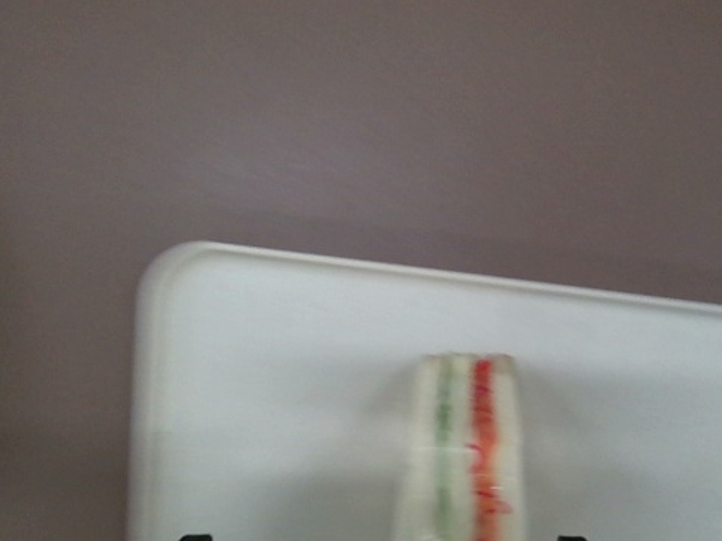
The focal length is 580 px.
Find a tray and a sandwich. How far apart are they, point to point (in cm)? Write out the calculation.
Tray: at (250, 383), depth ~ 30.8 cm
Sandwich: at (459, 507), depth ~ 26.8 cm
Gap across the image ~ 12.3 cm
Depth gap = 30.8 - 26.8 = 4.0 cm
Total distance = sqrt(gap across the image**2 + depth gap**2) = sqrt(12.3**2 + 4.0**2) = 12.9 cm
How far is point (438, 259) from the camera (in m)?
0.303
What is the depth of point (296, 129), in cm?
29.2
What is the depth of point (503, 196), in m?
0.299
